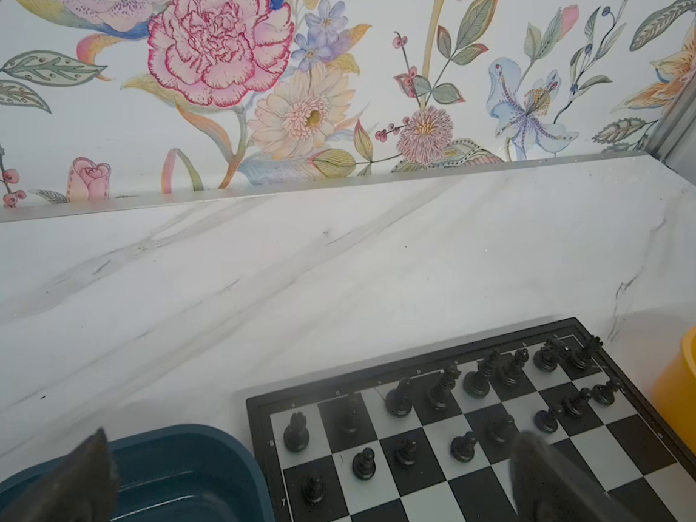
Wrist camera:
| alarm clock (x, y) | no alarm clock visible |
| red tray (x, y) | no red tray in this image |
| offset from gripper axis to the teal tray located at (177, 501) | left by 8.6 centimeters, then down by 18.2 centimeters |
